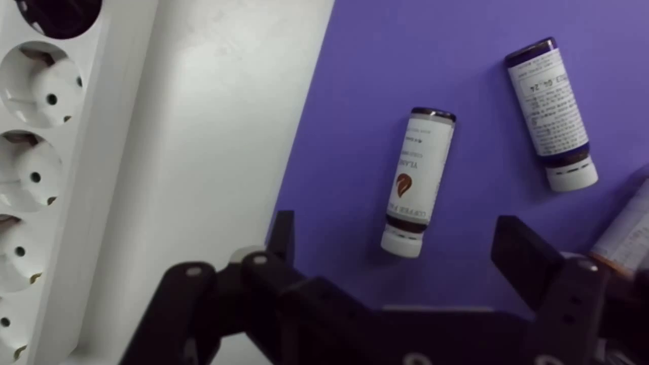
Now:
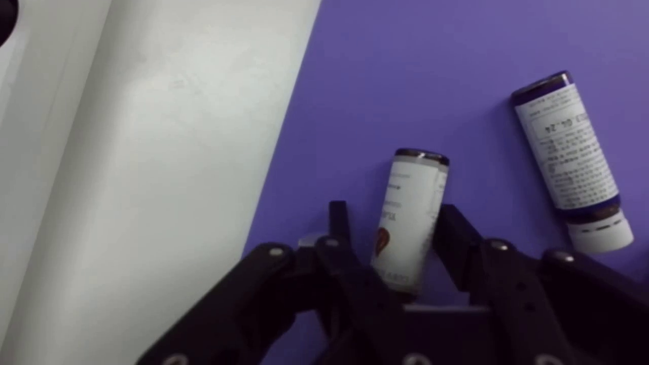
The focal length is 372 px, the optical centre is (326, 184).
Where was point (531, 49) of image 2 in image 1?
[525, 17]
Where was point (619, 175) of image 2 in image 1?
[589, 125]
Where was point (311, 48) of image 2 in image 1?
[334, 18]
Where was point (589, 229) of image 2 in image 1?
[562, 171]
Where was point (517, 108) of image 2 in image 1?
[509, 70]
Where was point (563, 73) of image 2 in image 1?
[548, 39]
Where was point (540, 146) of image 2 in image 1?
[526, 102]
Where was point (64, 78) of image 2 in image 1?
[132, 49]
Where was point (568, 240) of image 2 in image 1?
[546, 182]
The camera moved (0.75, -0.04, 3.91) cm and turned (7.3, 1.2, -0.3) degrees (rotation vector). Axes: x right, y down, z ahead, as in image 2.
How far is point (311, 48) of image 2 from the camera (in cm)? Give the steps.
Match in image 1: (334, 18)
Lens distortion: small
Corrected for the turn = (334, 18) rotated by (-7.3, -1.2, 0.3) degrees = (327, 72)
Shift in y = 72 − 48 = 24 px
Pixels from centre = 72 − 184 = -112 px
Depth = (focal length × move down − pixels from centre × move ahead) / shift = (372 × (-0.04) − (-112) × 3.91) / 24 = (-14.88 − (-437.92)) / 24 = 423.04 / 24 = 17.6 cm
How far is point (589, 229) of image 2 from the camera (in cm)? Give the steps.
Match in image 1: (562, 171)
Lens distortion: small
Corrected for the turn = (562, 171) rotated by (-7.3, -1.2, 0.3) degrees = (552, 220)
Shift in x = 552 − 589 = -37 px
Pixels from centre = 552 − 326 = 226 px
Depth = (focal length × move right − pixels from centre × move ahead) / shift = (372 × 0.75 − 226 × 3.91) / (-37) = (279 − 883.66) / (-37) = -604.66 / (-37) = 16.3 cm
